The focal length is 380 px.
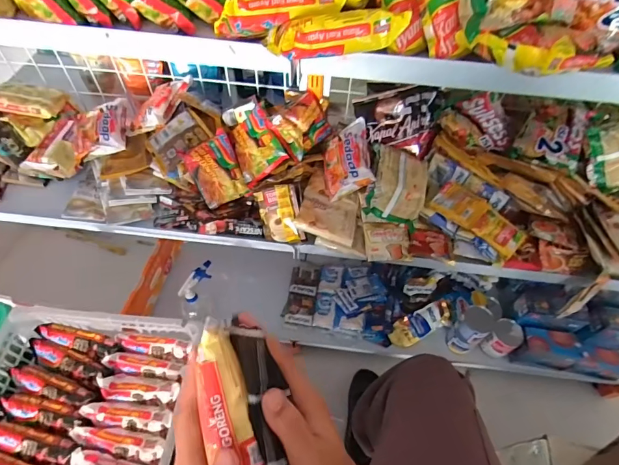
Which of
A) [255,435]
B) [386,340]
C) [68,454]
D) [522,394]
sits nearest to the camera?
[255,435]

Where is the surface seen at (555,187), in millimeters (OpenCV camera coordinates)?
(456, -82, 702)

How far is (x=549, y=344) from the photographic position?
930 millimetres

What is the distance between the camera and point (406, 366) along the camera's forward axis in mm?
681

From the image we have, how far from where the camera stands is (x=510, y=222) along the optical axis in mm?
712

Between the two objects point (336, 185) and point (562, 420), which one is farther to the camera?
point (562, 420)

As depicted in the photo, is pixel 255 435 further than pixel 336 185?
No

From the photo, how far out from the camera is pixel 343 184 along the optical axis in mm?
733

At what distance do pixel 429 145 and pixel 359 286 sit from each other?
442 mm

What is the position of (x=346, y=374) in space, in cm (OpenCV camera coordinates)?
(10.2, 39.4, 105.1)

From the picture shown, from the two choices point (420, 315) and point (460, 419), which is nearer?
point (460, 419)

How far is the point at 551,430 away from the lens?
1.138 metres

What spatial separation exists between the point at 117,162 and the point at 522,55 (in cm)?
71.6

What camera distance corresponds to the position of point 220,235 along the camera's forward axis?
749mm

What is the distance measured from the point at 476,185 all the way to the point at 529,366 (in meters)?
0.580

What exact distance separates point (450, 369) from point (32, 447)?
64.2 cm

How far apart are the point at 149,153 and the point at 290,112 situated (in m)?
0.301

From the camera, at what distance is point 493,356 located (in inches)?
40.07

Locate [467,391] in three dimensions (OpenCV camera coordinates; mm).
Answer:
(247, 247, 592)

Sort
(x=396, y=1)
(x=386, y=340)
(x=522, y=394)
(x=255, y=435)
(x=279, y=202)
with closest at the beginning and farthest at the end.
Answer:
1. (x=255, y=435)
2. (x=396, y=1)
3. (x=279, y=202)
4. (x=386, y=340)
5. (x=522, y=394)

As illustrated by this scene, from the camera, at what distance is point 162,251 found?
1051 millimetres

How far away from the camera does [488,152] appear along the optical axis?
0.745 meters

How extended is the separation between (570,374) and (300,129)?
972mm
